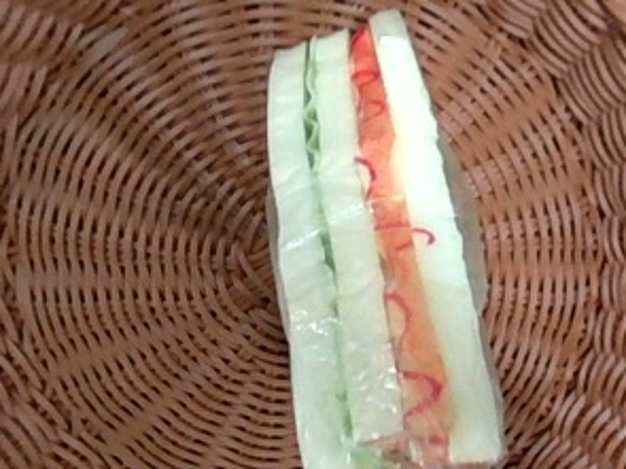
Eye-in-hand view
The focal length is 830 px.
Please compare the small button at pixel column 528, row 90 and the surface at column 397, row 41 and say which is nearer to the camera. No small button in view, so I can't say.
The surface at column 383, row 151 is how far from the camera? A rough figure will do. 9 in
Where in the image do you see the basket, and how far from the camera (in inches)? column 37, row 196, 12 in
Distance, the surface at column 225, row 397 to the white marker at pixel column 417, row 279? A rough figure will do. I don't see the white marker anywhere in the frame.
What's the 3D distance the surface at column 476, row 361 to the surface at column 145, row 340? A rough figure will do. 6 in
